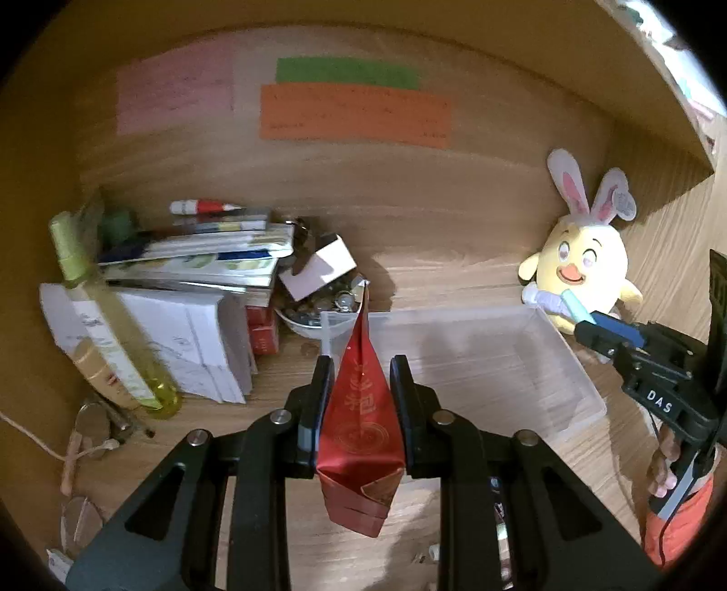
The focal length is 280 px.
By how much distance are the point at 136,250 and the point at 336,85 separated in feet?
0.831

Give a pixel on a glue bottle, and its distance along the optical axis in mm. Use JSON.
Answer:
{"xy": [205, 207], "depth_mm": 258}

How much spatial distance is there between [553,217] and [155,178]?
569 millimetres

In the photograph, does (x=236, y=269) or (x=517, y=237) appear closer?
(x=236, y=269)

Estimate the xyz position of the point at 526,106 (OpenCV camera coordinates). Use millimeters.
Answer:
(212, -242, 253)

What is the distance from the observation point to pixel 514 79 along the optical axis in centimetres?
22.9

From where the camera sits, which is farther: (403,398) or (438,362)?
(438,362)

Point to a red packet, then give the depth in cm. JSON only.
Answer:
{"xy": [361, 437], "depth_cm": 7.1}

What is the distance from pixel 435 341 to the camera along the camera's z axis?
0.298 m

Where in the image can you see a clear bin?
(568, 355)

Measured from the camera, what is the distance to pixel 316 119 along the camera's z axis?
0.243 metres

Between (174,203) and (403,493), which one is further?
(174,203)

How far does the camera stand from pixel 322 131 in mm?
253

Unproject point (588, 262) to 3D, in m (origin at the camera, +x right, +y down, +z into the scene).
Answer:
(0.307, -0.042, 0.285)

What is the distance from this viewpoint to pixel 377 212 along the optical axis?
1.064ft

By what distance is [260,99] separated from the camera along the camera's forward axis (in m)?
0.217

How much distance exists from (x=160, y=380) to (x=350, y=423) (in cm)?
23.8

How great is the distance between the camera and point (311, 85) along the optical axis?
0.717 feet

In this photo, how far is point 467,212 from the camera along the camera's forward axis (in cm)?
34.5

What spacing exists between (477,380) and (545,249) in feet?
0.793
